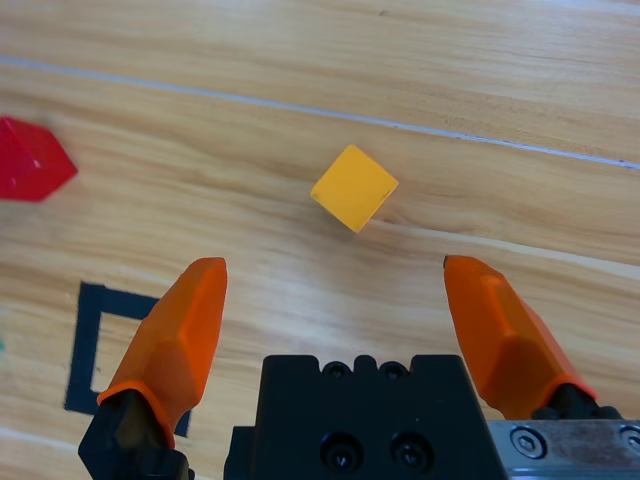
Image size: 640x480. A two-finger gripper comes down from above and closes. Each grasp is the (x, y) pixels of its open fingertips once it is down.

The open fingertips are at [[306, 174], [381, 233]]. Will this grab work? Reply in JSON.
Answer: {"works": true}

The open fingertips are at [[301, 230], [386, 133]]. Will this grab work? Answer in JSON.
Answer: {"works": true}

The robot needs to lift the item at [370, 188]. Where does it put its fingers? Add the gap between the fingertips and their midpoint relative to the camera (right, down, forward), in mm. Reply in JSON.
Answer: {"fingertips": [[318, 163], [389, 220]], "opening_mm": 61, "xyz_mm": [23, -38, 264]}

